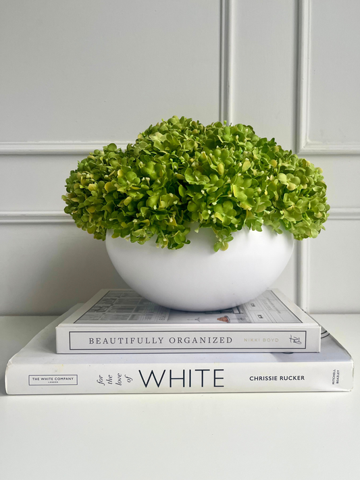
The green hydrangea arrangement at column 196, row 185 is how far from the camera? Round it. 45 cm
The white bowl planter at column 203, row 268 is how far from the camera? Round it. 47 cm
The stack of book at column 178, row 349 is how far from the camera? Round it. 49 cm
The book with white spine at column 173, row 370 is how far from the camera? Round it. 47 cm
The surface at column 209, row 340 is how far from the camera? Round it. 49 cm
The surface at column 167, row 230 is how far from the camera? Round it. 46 cm
